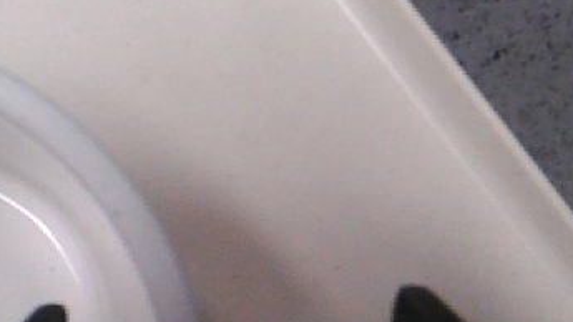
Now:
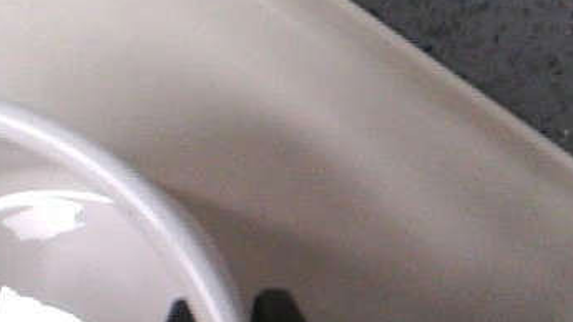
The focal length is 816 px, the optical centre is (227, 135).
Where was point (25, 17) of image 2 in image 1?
[171, 9]
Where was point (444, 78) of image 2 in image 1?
[542, 193]
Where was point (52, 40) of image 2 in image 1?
[188, 38]
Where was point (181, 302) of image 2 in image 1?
on the gripper
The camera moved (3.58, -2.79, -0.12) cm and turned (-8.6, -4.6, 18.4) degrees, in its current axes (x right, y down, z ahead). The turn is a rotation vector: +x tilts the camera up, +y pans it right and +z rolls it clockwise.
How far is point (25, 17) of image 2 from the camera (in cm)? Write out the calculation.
Match in image 1: (171, 9)
Lens distortion: small
Without the rotation = (171, 9) rotated by (8.6, 4.6, -18.4) degrees = (177, -103)
Disparity in x = 177 - 25 = 152 px
Pixels from centre = 177 - 227 = -50 px
Depth = (focal length × move right - pixels from centre × move ahead) / disparity = (816 × 3.58 - (-50) × (-0.12)) / 152 = (2921.28 - 6) / 152 = 2915.28 / 152 = 19.2 cm
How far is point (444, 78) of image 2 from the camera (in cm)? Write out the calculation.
Match in image 1: (542, 193)
Lens distortion: small
Without the rotation = (542, 193) rotated by (8.6, 4.6, -18.4) degrees = (605, -46)
Disparity in x = 605 - 444 = 161 px
Pixels from centre = 605 - 227 = 378 px
Depth = (focal length × move right - pixels from centre × move ahead) / disparity = (816 × 3.58 - 378 × (-0.12)) / 161 = (2921.28 - (-45.36)) / 161 = 2966.64 / 161 = 18.4 cm
